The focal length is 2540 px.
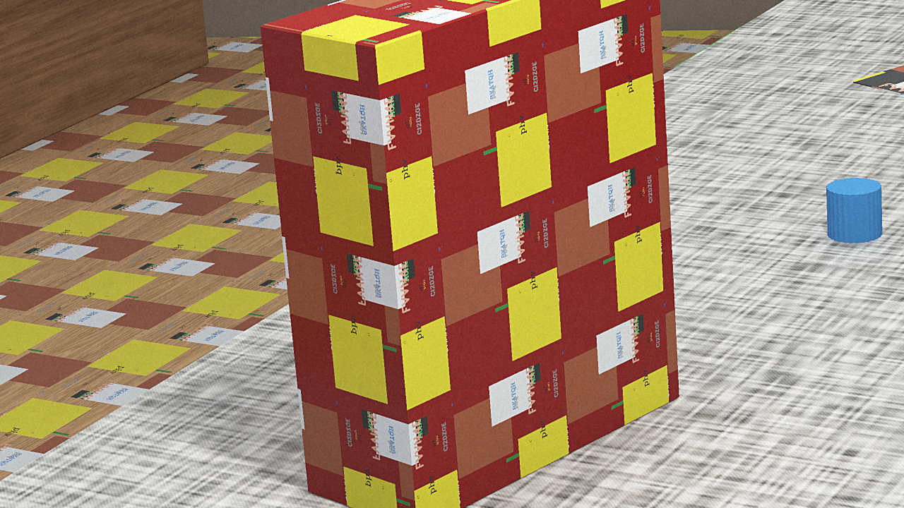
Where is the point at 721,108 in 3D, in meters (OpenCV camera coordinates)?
(0.163, -0.088, 1.538)

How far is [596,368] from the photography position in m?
1.08

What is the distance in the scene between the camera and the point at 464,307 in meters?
1.01

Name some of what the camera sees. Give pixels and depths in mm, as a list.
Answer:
- cap [854,210]: 1290 mm

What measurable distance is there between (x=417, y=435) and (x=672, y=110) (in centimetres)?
58.0

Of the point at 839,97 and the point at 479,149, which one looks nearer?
the point at 479,149

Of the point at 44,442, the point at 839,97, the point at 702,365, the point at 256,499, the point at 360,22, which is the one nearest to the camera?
the point at 360,22

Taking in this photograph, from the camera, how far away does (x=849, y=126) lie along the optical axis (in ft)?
4.87

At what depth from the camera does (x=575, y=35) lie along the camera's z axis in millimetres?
1028

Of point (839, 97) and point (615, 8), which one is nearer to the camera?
point (615, 8)

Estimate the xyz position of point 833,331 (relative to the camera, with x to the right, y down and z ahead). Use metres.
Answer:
(0.178, 0.036, 1.184)

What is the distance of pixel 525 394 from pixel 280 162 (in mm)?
142

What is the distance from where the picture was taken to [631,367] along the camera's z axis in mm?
1095

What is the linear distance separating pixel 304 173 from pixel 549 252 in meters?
0.11

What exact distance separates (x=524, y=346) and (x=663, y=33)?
129.33 inches

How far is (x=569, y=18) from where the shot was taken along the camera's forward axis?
1024 millimetres

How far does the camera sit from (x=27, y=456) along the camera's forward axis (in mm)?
2790

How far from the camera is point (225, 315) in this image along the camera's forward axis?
3.16 m
